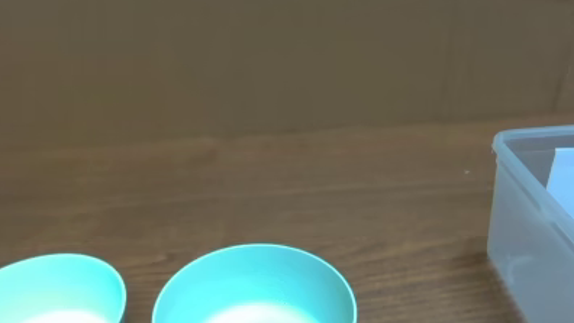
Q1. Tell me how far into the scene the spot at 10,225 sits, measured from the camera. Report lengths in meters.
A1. 0.442 meters

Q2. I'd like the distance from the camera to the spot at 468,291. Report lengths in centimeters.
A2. 34.7 centimeters

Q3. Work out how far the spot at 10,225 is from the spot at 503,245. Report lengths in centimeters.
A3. 44.0 centimeters

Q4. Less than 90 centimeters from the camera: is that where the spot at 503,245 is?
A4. Yes

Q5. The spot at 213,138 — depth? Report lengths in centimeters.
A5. 60.8 centimeters

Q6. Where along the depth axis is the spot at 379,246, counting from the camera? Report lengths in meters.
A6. 0.397 meters

